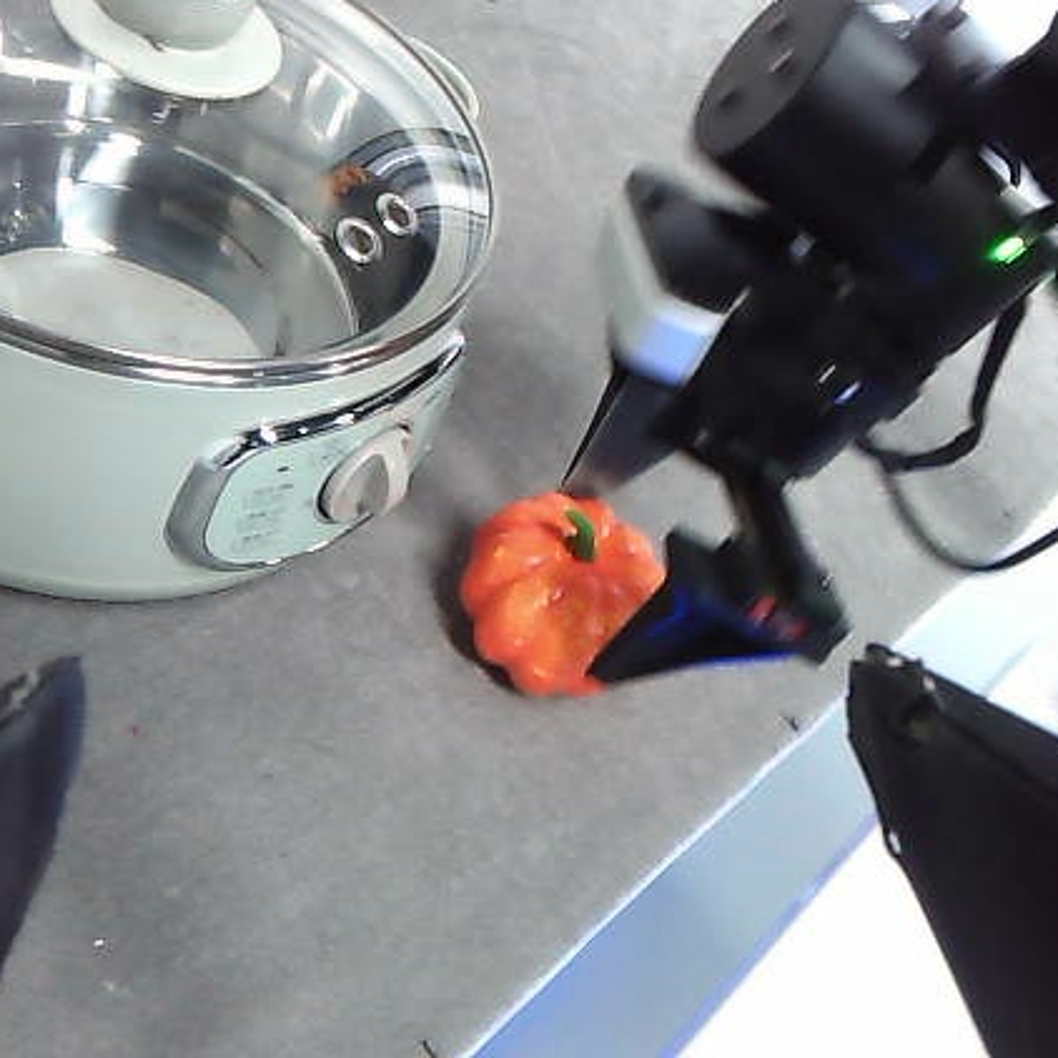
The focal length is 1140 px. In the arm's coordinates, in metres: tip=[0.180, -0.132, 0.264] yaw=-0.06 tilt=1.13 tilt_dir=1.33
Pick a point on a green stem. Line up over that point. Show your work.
Green stem: at (585, 545)
Going straight down, the gripper lands: below the picture
Offset right in the picture ~ 0.123 m
Offset up in the picture ~ 0.201 m
Picture right, in the arm's axes = (cos(yaw), sin(yaw)) = (cos(-0.06), sin(-0.06)) = (0.998, -0.060)
Picture up, in the arm's axes = (-sin(yaw), cos(yaw)) = (0.060, 0.998)
Move = offset right * picture right + offset up * picture up = 0.123 * (0.998, -0.060) + 0.201 * (0.060, 0.998) = (0.135, 0.193) m
New position = tip + move = (0.180, -0.132) + (0.135, 0.193) = (0.315, 0.061) m
Length of the move = sqrt(0.135**2 + 0.193**2) = 0.236 m
Already lined up (within 0.02 m)? 0.236 >= 0.02, so no
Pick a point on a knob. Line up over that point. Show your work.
Knob: at (367, 482)
Going straight down, the gripper lands: below the picture
Offset right in the picture ~ 0.028 m
Offset up in the picture ~ 0.181 m
Picture right, in the arm's axes = (cos(yaw), sin(yaw)) = (cos(-0.06), sin(-0.06)) = (0.998, -0.060)
Picture up, in the arm's axes = (-sin(yaw), cos(yaw)) = (0.060, 0.998)
Move = offset right * picture right + offset up * picture up = 0.028 * (0.998, -0.060) + 0.181 * (0.060, 0.998) = (0.039, 0.179) m
New position = tip + move = (0.180, -0.132) + (0.039, 0.179) = (0.219, 0.047) m
Length of the move = sqrt(0.039**2 + 0.179**2) = 0.183 m
Already lined up (within 0.02 m)? 0.183 >= 0.02, so no
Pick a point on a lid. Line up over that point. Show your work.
Lid: at (121, 194)
Going straight down, the gripper lands: below the picture
Offset right in the picture ~ -0.079 m
Offset up in the picture ~ 0.343 m
Picture right, in the arm's axes = (cos(yaw), sin(yaw)) = (cos(-0.06), sin(-0.06)) = (0.998, -0.060)
Picture up, in the arm's axes = (-sin(yaw), cos(yaw)) = (0.060, 0.998)
Move = offset right * picture right + offset up * picture up = -0.079 * (0.998, -0.060) + 0.343 * (0.060, 0.998) = (-0.058, 0.347) m
New position = tip + move = (0.180, -0.132) + (-0.058, 0.347) = (0.122, 0.215) m
Length of the move = sqrt((-0.058)**2 + 0.347**2) = 0.352 m
Already lined up (within 0.02 m)? 0.352 >= 0.02, so no
